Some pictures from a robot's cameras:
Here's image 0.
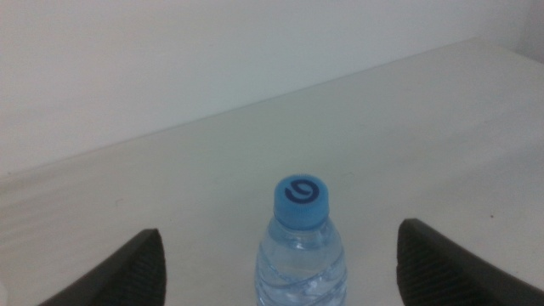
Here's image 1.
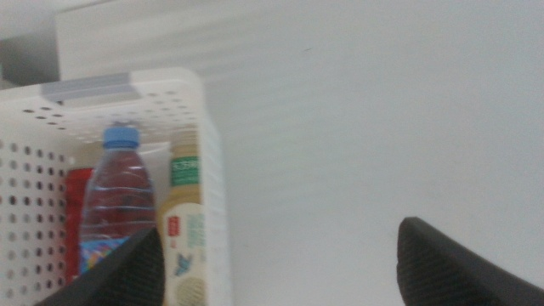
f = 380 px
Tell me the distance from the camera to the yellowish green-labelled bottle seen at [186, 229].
362 mm
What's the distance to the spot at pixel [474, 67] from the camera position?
438 mm
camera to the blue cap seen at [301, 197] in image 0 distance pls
211 mm
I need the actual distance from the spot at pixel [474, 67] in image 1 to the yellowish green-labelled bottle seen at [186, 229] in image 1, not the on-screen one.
361 mm
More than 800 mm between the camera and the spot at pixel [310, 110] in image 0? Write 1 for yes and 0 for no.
0
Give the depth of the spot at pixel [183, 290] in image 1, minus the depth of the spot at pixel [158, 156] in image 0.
-184 mm
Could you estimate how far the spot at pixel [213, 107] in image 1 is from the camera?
467 mm
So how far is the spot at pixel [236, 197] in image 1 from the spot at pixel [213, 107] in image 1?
113 mm
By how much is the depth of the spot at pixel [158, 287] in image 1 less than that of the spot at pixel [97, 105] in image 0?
409 mm
